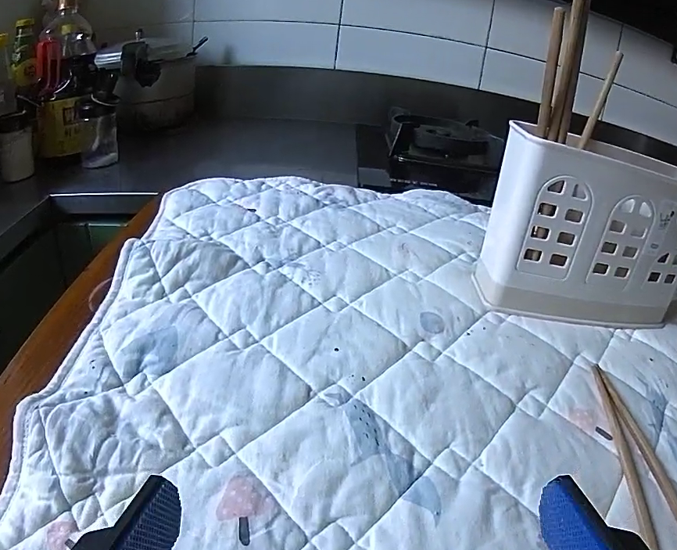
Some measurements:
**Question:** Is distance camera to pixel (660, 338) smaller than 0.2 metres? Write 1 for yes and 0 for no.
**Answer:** 0

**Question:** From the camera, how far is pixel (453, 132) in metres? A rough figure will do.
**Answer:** about 0.88 metres

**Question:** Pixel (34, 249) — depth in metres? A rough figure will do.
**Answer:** about 0.58 metres

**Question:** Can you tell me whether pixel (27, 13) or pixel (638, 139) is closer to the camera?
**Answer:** pixel (27, 13)

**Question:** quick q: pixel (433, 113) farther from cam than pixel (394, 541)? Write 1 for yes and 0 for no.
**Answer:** 1

